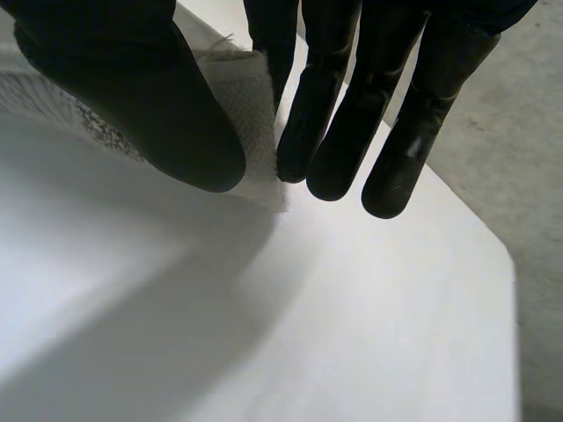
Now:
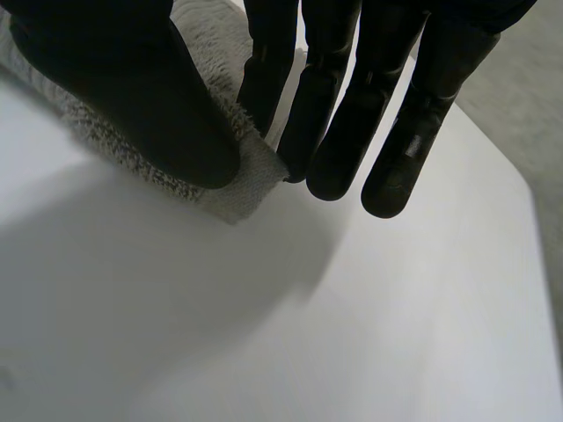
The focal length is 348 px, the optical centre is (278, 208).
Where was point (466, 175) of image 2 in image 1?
[450, 268]
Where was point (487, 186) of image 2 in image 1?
[469, 274]
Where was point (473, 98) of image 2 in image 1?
[463, 182]
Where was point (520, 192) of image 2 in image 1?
[502, 270]
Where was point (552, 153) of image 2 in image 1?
[531, 231]
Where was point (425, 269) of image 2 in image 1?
[406, 373]
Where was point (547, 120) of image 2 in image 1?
[526, 205]
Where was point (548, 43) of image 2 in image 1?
[522, 144]
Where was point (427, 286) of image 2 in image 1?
[407, 387]
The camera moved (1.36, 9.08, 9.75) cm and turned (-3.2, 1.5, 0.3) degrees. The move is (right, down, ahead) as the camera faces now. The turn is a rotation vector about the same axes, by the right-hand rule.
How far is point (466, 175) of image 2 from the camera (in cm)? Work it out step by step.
In image 1: (450, 268)
Lens distortion: small
Corrected for the turn = (450, 268) rotated by (3.2, -1.5, -0.3) degrees = (438, 247)
Disparity in y = 247 − 175 = 72 px
Pixels from centre = 247 − 208 = 39 px
Depth = (focal length × move down − pixels from centre × move ahead) ÷ disparity = (348 × 9.08 − 39 × 9.75) ÷ 72 = (3159.84 − 380.25) ÷ 72 = 2779.59 ÷ 72 = 38.6 cm
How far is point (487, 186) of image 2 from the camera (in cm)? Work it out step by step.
In image 1: (469, 274)
Lens distortion: small
Corrected for the turn = (469, 274) rotated by (3.2, -1.5, -0.3) degrees = (456, 252)
Disparity in y = 252 − 186 = 66 px
Pixels from centre = 252 − 208 = 44 px
Depth = (focal length × move down − pixels from centre × move ahead) ÷ disparity = (348 × 9.08 − 44 × 9.75) ÷ 66 = (3159.84 − 429) ÷ 66 = 2730.84 ÷ 66 = 41.4 cm
